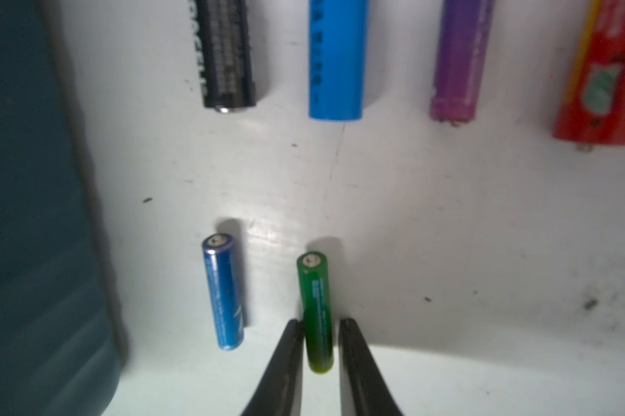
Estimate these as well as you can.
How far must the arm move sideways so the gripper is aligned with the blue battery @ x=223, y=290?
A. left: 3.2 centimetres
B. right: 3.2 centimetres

A

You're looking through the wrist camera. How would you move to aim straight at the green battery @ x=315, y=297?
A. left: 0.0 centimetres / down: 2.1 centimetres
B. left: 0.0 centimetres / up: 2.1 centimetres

B

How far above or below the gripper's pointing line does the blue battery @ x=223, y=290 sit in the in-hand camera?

Up: 1.9 centimetres

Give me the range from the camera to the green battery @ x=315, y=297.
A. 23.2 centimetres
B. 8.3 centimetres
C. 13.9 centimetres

B

